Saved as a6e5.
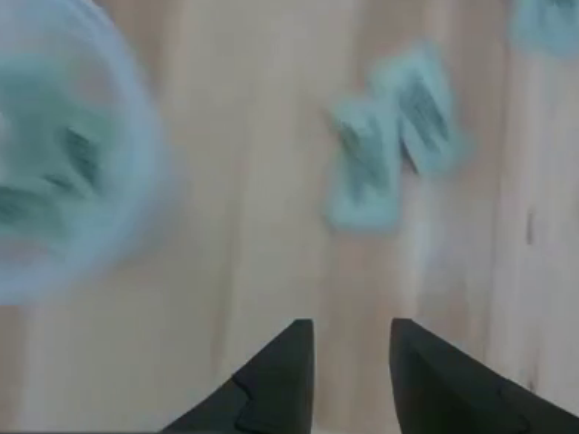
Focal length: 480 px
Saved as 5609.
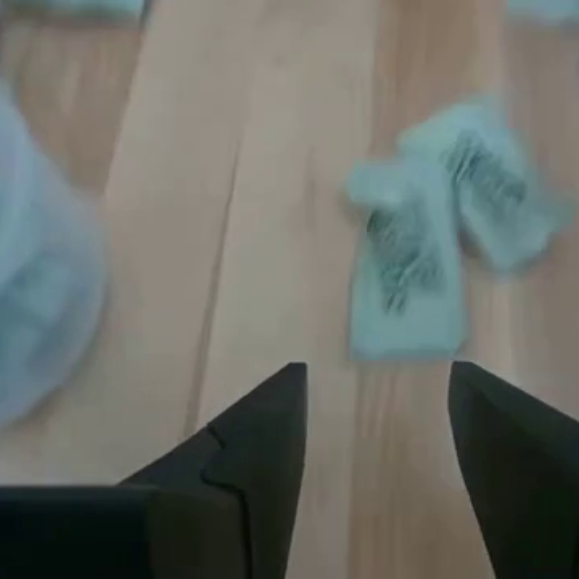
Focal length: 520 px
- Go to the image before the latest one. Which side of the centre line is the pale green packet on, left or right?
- Right
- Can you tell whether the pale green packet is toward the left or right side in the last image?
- Right
